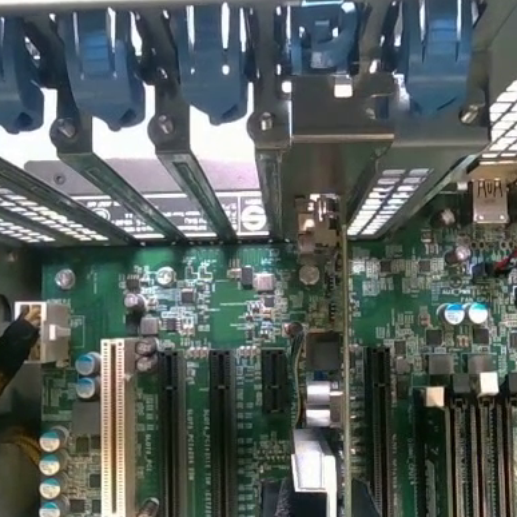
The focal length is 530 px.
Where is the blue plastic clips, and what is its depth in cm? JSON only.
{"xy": [213, 54], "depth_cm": 9.2}
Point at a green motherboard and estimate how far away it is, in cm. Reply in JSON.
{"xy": [235, 307], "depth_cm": 21.5}
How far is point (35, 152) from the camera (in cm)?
11.6
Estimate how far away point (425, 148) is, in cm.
10.7
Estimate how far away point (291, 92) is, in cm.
10.5
